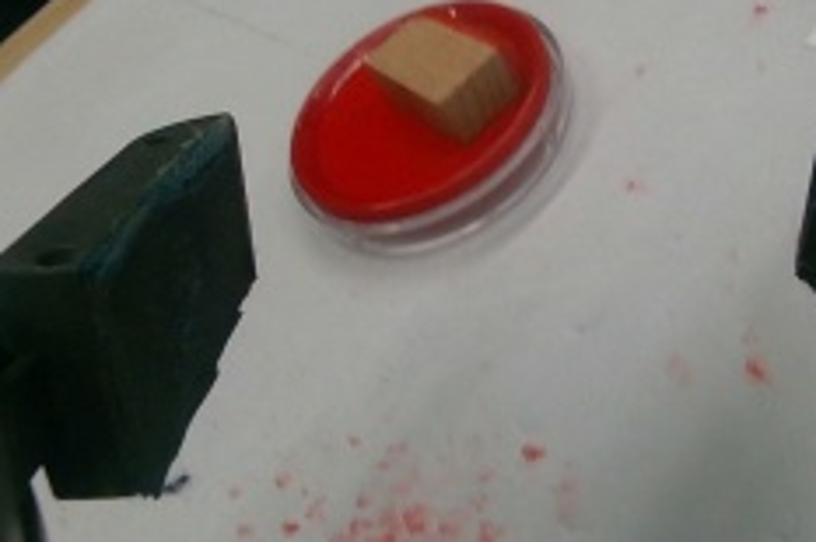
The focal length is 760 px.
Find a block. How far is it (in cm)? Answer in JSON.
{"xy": [443, 82], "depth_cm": 17.9}
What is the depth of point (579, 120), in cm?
19.4
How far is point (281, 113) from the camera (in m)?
0.25
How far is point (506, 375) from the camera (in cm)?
15.9
